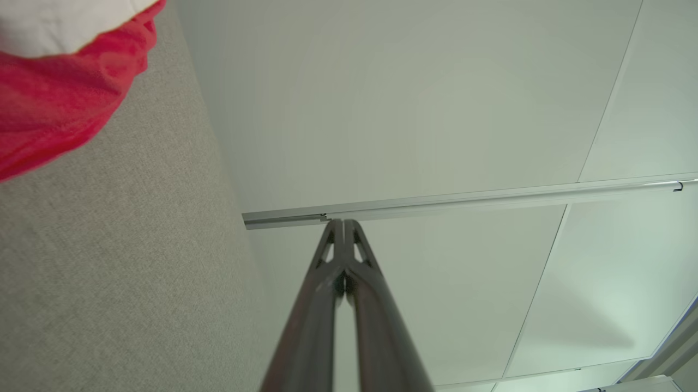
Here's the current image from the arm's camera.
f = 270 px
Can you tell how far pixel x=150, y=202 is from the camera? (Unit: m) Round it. 0.22 metres
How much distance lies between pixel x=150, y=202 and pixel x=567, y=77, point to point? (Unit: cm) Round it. 71 centimetres
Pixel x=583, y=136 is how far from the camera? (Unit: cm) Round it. 58 centimetres
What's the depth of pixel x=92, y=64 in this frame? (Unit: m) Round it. 0.12 metres
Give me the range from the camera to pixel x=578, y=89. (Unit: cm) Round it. 53 centimetres
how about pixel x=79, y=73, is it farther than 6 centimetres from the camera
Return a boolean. True
